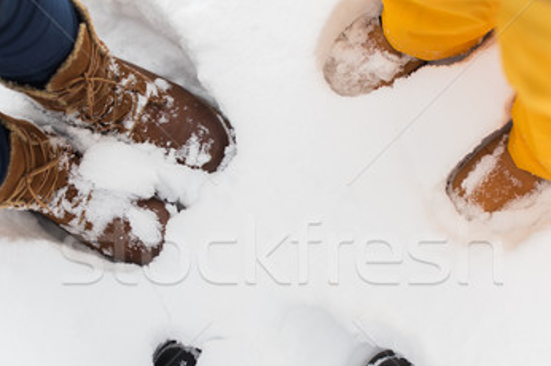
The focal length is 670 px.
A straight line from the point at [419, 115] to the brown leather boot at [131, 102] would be 33.5 cm long.
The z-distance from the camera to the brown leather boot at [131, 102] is 75.4 cm.
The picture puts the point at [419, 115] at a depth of 78.8 cm.
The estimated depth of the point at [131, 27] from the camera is 86.9 cm.
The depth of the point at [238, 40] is 80.4 cm.
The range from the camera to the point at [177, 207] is 82.6 cm.
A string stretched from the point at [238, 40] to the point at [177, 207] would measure 21.6 cm.
